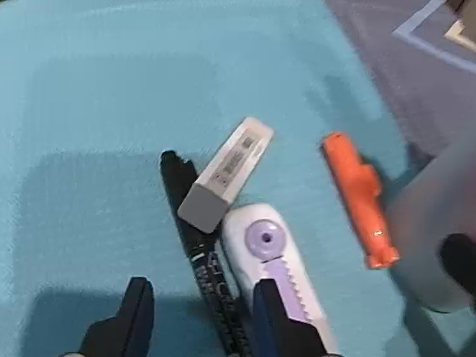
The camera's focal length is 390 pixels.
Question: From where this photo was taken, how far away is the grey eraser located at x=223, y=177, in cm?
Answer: 15.1 cm

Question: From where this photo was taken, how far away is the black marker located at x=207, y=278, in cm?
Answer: 14.2 cm

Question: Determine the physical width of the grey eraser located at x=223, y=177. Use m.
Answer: 0.017 m

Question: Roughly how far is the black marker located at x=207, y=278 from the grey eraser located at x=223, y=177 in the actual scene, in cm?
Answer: 3.9 cm

